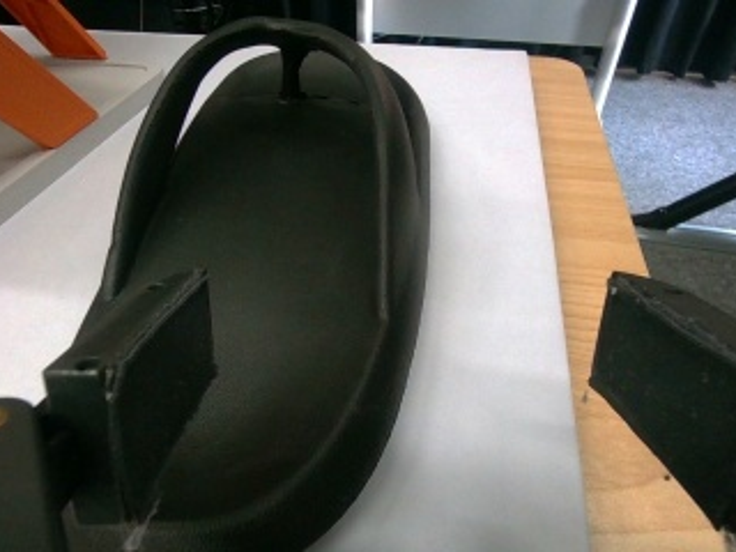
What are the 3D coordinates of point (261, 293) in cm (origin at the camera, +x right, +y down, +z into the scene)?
(-3.4, 0.6, 15.9)

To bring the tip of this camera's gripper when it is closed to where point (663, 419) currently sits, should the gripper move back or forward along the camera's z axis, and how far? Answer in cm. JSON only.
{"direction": "back", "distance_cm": 3.1}

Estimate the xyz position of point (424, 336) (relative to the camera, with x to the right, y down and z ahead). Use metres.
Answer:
(0.019, 0.020, 0.167)

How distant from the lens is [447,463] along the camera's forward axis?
0.444 feet

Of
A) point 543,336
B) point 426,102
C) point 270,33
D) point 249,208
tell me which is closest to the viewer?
point 543,336

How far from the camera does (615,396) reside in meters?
0.09

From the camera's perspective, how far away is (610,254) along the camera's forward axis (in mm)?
225

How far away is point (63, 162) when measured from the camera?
0.780ft

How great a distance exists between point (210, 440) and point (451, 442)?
0.214ft

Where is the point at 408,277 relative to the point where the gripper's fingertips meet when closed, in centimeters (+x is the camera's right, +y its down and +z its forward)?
(0.7, -0.6, 4.3)

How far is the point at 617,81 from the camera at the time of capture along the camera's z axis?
6.073ft

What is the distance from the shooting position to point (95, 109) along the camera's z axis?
0.879ft

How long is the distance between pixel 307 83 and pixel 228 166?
0.08m

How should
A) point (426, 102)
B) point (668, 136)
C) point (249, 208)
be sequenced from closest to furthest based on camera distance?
point (249, 208) < point (426, 102) < point (668, 136)

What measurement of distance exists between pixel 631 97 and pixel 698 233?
0.81 meters

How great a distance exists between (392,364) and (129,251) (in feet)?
0.32

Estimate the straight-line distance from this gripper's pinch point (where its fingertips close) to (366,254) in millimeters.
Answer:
62

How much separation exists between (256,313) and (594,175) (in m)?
0.21

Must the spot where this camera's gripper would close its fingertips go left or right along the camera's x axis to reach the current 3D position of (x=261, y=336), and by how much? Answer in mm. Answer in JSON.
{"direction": "left", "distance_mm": 37}

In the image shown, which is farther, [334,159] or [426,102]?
[426,102]

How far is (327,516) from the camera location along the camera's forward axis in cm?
11.0

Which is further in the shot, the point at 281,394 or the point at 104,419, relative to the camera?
the point at 281,394

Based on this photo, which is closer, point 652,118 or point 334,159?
point 334,159

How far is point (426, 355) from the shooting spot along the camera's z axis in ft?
0.53

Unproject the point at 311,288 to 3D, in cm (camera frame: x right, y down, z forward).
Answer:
(-1.8, 0.4, 16.1)

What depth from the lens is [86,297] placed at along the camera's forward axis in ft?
0.58

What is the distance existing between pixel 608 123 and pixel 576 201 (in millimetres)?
1557
